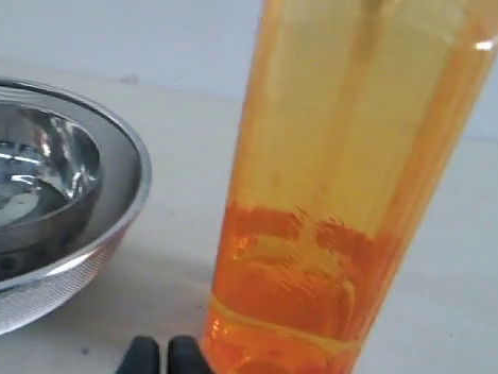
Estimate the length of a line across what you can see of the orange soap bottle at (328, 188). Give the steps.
Actual size ≈ 6.9 cm
Edges: (233, 170), (426, 208)
Apparent size = √((426 − 233)² + (208 − 170)²) = 197 px
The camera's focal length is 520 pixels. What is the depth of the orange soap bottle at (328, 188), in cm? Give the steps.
Distance = focal length × actual size ÷ apparent size = 520 × 6.9 ÷ 197 = 18.2 cm
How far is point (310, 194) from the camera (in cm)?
19.2
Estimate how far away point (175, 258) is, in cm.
34.2
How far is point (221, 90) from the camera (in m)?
0.539
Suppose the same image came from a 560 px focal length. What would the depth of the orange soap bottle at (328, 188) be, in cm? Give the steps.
Distance = focal length × actual size ÷ apparent size = 560 × 6.9 ÷ 197 = 19.6 cm
